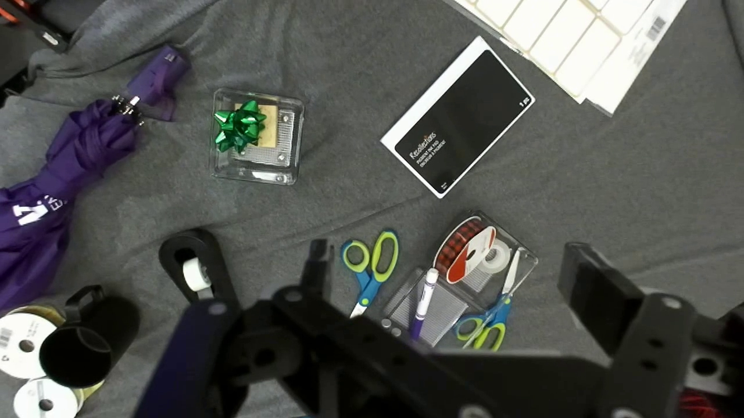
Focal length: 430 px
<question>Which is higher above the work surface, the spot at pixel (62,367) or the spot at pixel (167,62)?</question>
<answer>The spot at pixel (62,367).</answer>
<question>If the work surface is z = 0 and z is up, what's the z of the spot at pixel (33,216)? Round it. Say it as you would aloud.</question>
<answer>Six centimetres.</answer>
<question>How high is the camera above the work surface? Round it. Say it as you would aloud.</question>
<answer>Sixty-one centimetres.</answer>
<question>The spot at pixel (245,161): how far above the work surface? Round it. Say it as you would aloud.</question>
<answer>Four centimetres.</answer>
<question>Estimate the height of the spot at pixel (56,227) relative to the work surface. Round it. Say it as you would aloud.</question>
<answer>Three centimetres.</answer>
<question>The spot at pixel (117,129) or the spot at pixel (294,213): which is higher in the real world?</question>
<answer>The spot at pixel (117,129).</answer>
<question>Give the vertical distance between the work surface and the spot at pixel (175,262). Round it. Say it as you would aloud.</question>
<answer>Six centimetres.</answer>
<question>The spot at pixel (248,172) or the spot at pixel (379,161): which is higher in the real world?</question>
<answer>The spot at pixel (248,172).</answer>
